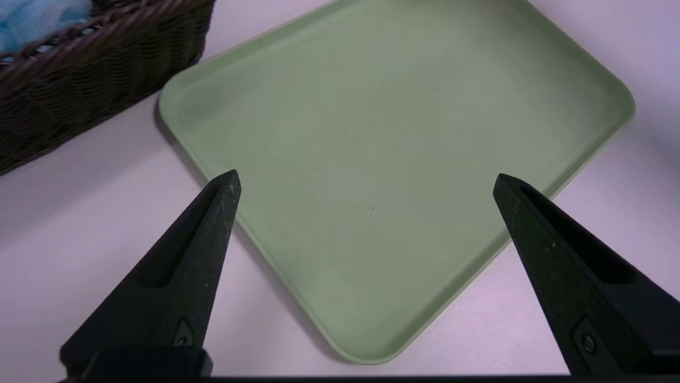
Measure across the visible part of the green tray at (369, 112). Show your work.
True size ≈ 27.4 cm
Edge pixels: (286, 24), (505, 243)
Size in the image = √((505 − 286)² + (243 − 24)²) = 310 px
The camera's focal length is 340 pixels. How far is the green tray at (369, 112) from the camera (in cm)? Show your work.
Depth = focal length × true size ÷ size in the image = 340 × 27.4 ÷ 310 = 30.1 cm
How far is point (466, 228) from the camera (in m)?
0.27
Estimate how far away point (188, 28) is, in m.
0.23
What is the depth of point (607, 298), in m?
0.07
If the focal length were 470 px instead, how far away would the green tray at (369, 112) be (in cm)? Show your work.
Depth = focal length × true size ÷ size in the image = 470 × 27.4 ÷ 310 = 41.5 cm
